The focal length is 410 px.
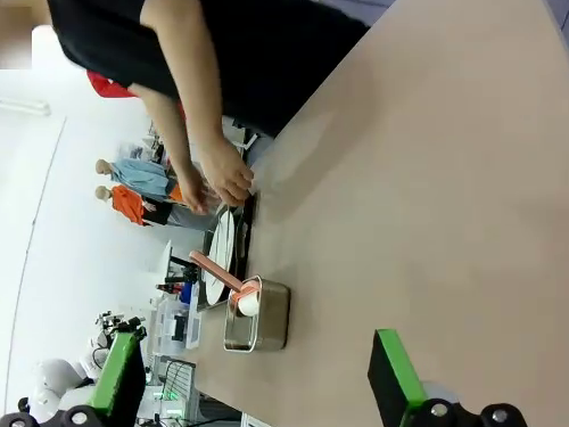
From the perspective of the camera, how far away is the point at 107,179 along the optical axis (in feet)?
16.841

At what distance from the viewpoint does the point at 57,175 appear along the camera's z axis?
483.2 centimetres

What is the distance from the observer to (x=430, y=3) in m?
0.456

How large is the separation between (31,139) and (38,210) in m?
0.984

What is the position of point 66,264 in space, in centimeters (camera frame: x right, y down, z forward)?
(-275.3, 63.2, 469.6)

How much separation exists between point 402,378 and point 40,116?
597.6 cm

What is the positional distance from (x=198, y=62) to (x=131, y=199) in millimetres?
4192

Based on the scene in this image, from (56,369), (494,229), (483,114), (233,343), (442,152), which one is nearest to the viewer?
(494,229)

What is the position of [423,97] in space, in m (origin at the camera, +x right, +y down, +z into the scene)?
(0.160, -0.133, 0.444)

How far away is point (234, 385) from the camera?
0.823m

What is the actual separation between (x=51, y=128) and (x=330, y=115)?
17.709 feet

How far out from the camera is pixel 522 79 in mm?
308

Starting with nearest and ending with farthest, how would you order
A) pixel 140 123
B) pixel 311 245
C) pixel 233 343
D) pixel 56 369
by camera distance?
pixel 311 245, pixel 233 343, pixel 56 369, pixel 140 123

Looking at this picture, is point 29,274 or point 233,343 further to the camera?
point 29,274

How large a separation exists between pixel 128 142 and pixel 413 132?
5449 mm

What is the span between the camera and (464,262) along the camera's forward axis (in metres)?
0.340

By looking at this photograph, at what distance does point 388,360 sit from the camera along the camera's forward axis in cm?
11.7

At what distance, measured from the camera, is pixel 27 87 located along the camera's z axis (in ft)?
14.823

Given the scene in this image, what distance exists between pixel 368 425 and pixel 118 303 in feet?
16.602

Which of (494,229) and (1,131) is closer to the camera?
(494,229)

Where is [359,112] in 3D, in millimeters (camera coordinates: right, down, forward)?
(109, -148, 586)

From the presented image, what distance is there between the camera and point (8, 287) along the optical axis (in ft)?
14.210

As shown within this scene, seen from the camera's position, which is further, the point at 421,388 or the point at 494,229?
the point at 494,229
